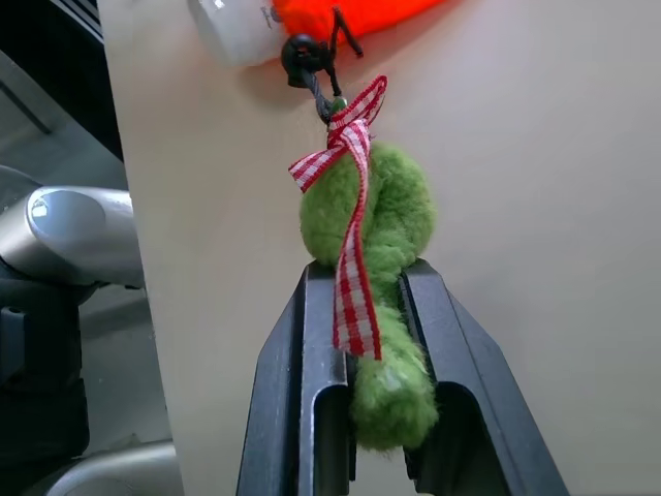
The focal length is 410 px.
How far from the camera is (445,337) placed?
6.7 cm

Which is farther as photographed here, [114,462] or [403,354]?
[114,462]

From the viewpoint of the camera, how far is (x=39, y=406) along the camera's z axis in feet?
0.870

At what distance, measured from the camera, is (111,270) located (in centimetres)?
36.1

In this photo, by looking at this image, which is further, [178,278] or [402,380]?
[178,278]

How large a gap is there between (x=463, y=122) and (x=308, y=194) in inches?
4.45

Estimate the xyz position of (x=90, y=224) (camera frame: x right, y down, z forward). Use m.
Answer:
(-0.208, -0.020, 0.361)

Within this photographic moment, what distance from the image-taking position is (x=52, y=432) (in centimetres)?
26.8

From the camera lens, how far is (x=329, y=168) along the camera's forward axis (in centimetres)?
8.3

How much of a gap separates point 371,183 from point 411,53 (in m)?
0.135

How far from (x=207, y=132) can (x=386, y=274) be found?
6.07 inches

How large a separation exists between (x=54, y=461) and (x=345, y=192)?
0.298 metres

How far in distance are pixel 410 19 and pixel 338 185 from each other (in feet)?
0.525

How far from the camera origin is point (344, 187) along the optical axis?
0.082 meters

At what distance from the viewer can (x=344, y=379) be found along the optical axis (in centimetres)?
6.1

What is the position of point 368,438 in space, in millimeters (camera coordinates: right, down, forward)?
(6, 28, 60)

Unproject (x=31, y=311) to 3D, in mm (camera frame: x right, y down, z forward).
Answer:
(-210, 46, 290)

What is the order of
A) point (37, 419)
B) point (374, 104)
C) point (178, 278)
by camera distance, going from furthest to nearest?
point (37, 419) → point (178, 278) → point (374, 104)

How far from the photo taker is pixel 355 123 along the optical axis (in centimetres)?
8.4

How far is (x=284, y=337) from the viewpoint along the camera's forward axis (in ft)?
0.230

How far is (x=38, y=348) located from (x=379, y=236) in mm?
293

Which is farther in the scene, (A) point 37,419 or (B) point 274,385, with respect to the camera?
(A) point 37,419

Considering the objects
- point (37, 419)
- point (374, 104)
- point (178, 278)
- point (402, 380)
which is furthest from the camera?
point (37, 419)
